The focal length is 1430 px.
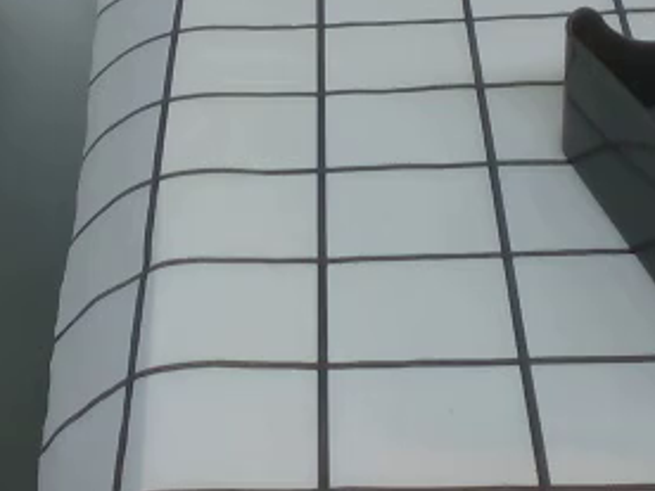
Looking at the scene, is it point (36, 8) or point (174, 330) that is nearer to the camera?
point (174, 330)

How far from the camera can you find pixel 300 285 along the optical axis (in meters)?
0.39

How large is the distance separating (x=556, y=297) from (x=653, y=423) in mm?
50

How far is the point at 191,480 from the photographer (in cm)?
33.9

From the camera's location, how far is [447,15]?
0.51 metres

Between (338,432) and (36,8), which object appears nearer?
(338,432)

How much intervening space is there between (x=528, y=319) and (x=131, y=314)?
0.348ft

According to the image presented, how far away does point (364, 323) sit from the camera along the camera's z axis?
14.96 inches

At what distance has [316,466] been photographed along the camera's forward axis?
34.1 centimetres

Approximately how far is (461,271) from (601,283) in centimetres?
3.7

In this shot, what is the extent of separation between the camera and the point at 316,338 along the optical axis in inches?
14.82

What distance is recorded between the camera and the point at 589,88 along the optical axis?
41.0cm

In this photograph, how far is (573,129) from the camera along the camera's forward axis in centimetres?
42.8

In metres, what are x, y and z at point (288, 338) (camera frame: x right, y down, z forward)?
(-0.010, 0.024, 0.377)

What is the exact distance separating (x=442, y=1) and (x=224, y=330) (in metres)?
0.19

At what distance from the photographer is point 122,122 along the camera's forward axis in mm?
466

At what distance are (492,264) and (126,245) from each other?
0.10 m

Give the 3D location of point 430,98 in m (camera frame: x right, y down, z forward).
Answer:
(0.033, -0.047, 0.463)

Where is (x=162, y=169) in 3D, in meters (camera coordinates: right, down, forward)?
(-0.051, -0.023, 0.438)

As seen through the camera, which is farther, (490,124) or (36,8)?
(36,8)

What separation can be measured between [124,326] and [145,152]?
0.08 metres
